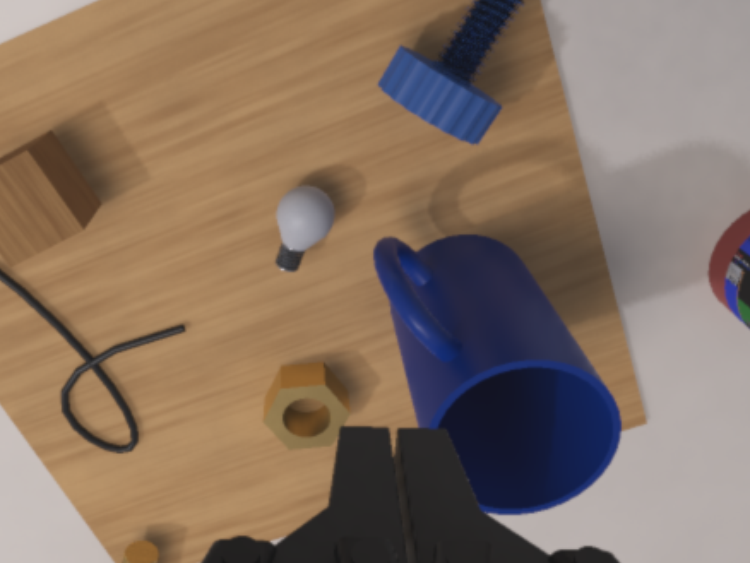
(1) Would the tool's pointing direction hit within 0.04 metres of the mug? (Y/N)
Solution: N.
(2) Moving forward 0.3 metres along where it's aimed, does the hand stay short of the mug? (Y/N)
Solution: N.
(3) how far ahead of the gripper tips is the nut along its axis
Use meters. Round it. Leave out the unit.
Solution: 0.21
